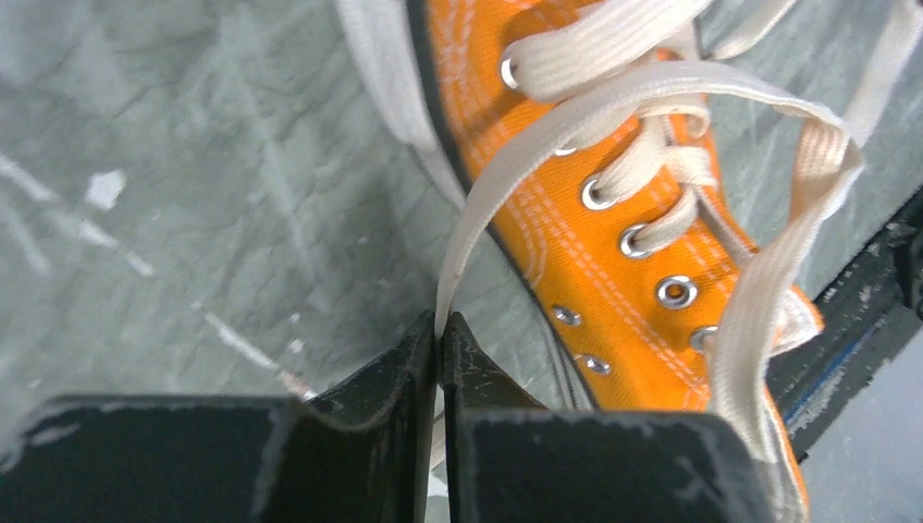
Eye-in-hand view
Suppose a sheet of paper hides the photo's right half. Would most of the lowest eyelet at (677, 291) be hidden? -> Yes
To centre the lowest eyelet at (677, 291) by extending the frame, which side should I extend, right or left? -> Right
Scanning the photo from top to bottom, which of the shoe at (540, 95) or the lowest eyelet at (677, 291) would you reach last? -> The lowest eyelet
